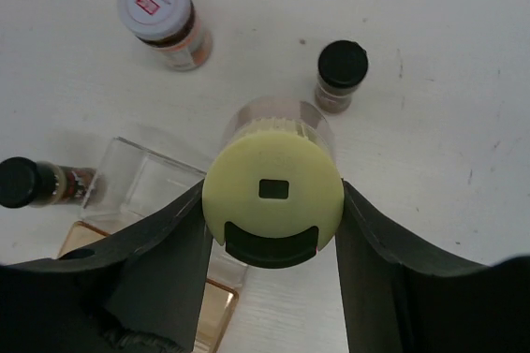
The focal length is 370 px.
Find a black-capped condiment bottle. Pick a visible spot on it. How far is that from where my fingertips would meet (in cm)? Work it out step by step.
Where the fingertips would meet: pixel (275, 187), depth: about 14.9 cm
Black-capped condiment bottle: pixel (23, 183), depth: about 28.4 cm
Ahead = object depth - fingertip depth = 28.4 - 14.9 = 13.5 cm
Right of the fingertips: about -20.4 cm
Down from the fingertips: about 1.2 cm
Distance = sqrt(ahead^2 + right^2 + down^2) = sqrt(13.5^2 + (-20.4)^2 + 1.2^2) = 24.5 cm
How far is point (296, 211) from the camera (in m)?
0.12
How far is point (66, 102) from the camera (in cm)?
40.3
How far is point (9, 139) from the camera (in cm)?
39.9
